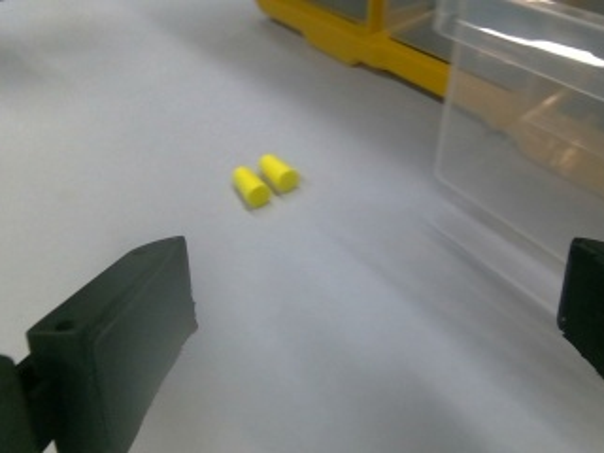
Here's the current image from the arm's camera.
(1) How far are the surface at (180, 123) and the surface at (89, 433) from each other?
Solution: about 223 mm
(2) Which sits further from the lens, the surface at (321, 319) or the surface at (89, 433)?
Solution: the surface at (321, 319)
(3) Estimate depth: the surface at (416, 404).
Solution: about 134 mm
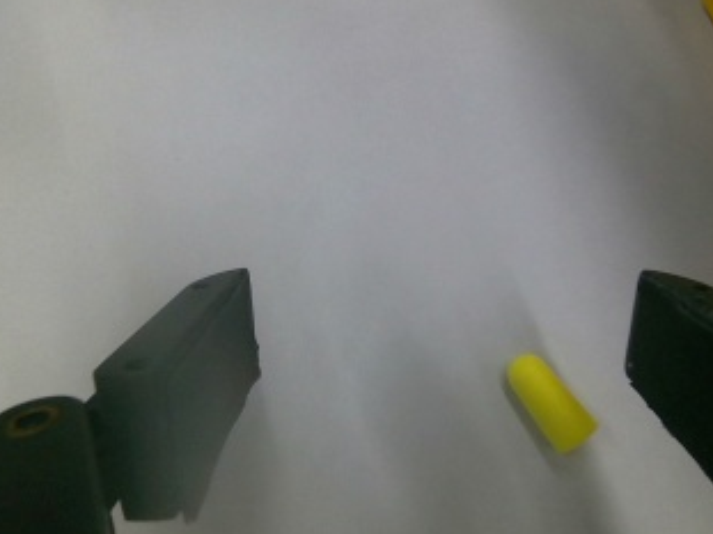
(4) How far are the surface at (439, 292) and the surface at (542, 177) from each other?
Solution: about 49 mm
(5) Estimate depth: the surface at (439, 292).
Solution: about 139 mm
